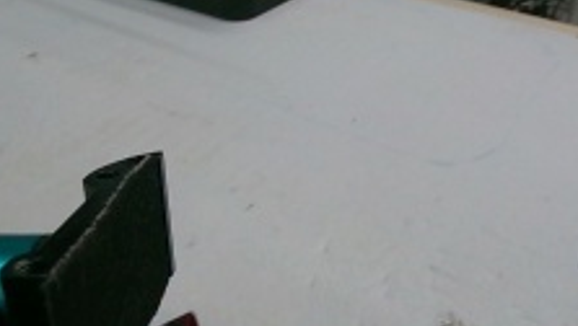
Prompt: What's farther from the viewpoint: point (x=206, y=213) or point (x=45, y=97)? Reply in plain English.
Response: Point (x=45, y=97) is farther.

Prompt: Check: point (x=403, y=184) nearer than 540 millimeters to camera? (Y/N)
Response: Y

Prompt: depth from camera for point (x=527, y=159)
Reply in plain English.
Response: Depth: 280 millimeters.

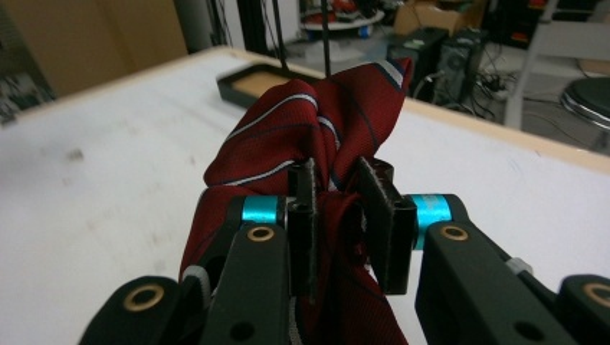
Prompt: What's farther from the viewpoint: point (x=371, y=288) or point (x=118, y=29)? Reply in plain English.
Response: Point (x=118, y=29) is farther.

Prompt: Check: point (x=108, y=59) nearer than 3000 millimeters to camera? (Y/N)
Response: Y

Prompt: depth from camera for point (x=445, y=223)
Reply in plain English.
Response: Depth: 71 millimeters.

